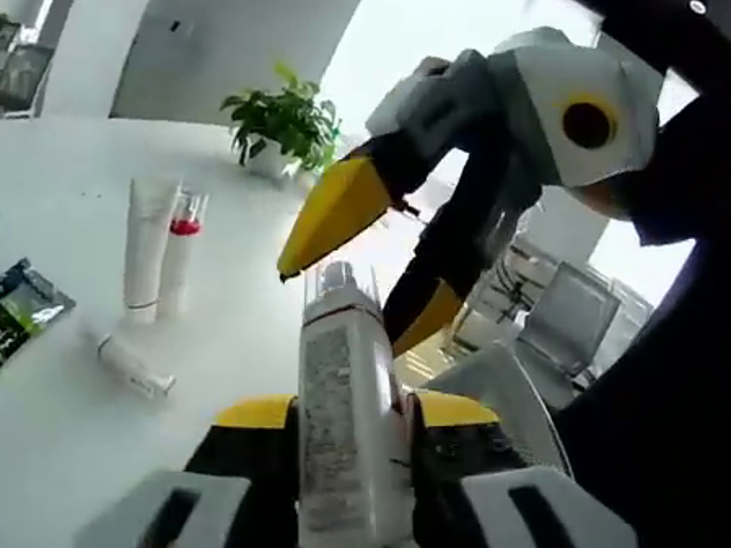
- What distance is the spot at x=391, y=192 from the camera at?
- approximately 4.9in
- Which one is deeper in the image, the spot at x=603, y=168 or the spot at x=188, y=26?
- the spot at x=188, y=26
- If I'm looking through this camera, how far away is the spot at x=595, y=257?
- approximately 84.7in
- How far is the spot at x=595, y=257 away from the spot at x=512, y=169?
- approximately 101.9in
- If I'm looking through this camera, how far away is the spot at x=135, y=369?
- approximately 10.6in
- how about the spot at x=512, y=169, is it farther than 3.7in from the camera
Reply YES or NO.
- YES
- Please tell me the depth of the spot at x=376, y=25 as seen from the camera.
- approximately 83.4in
